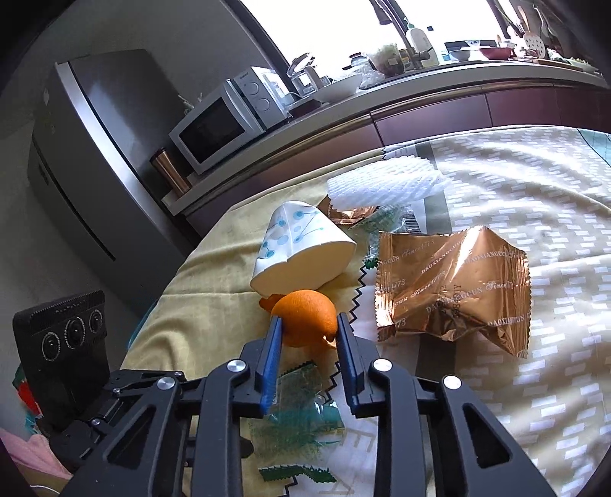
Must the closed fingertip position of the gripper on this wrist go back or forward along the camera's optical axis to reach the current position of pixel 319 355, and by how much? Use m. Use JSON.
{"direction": "forward", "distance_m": 0.020}

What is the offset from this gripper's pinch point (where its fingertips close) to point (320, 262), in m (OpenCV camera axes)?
(0.009, -0.038, 0.050)

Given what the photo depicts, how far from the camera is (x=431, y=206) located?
193mm

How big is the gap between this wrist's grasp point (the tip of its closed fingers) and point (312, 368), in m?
0.032

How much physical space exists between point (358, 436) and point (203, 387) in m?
0.086

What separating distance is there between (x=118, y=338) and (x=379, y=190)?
1709 mm

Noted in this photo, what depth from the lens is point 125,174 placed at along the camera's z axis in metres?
0.600

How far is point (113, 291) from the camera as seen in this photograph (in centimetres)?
112.5

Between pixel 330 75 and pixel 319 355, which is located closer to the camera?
pixel 319 355

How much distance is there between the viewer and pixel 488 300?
0.085m

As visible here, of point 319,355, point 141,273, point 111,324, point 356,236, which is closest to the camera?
point 319,355

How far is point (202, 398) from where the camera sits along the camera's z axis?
0.060m

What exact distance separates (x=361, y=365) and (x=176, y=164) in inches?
35.79

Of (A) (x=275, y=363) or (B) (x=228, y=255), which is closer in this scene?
(A) (x=275, y=363)

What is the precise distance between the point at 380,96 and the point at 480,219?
1.507 ft

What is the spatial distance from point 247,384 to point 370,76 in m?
1.040

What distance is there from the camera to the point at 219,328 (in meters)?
0.224

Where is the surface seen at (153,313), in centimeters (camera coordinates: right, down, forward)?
(-27.4, 8.6, 34.6)

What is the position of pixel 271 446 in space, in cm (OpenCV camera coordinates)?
(-2.2, 11.4, 11.4)

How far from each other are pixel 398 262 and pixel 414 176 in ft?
0.264

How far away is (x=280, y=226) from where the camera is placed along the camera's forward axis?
0.689ft

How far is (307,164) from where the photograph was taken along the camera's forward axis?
0.594 metres

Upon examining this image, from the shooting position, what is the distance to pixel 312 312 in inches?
4.40

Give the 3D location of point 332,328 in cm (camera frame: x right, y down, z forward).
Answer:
(1.2, 3.1, 10.9)

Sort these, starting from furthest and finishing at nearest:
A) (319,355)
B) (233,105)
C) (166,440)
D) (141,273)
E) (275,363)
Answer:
(141,273) > (233,105) > (319,355) > (275,363) > (166,440)

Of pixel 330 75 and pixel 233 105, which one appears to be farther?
pixel 330 75

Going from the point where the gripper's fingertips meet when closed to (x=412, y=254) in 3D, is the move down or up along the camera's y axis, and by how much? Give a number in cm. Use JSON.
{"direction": "up", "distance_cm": 4.3}
